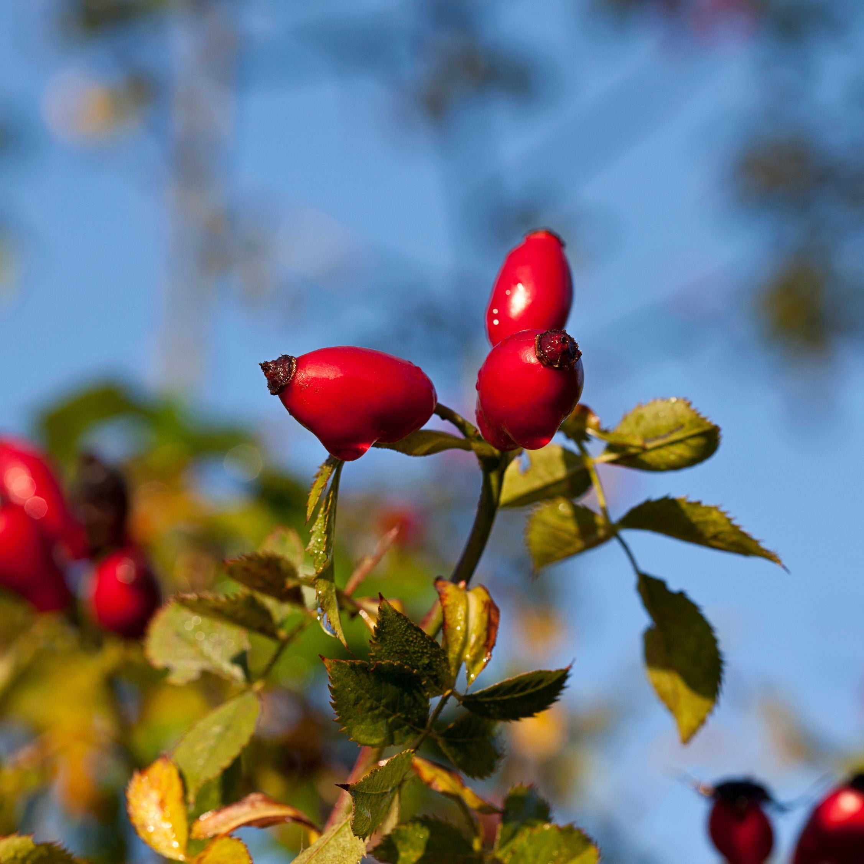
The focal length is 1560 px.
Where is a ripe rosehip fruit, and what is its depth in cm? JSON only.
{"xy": [353, 396], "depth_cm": 19.0}
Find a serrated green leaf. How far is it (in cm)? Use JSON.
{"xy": [325, 560], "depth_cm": 18.7}
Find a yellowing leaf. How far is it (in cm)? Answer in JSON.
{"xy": [680, 655], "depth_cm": 22.6}
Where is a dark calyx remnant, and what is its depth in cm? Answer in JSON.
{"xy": [741, 793], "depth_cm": 24.7}
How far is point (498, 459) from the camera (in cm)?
20.4
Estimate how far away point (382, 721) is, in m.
0.187
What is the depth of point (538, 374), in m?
0.186
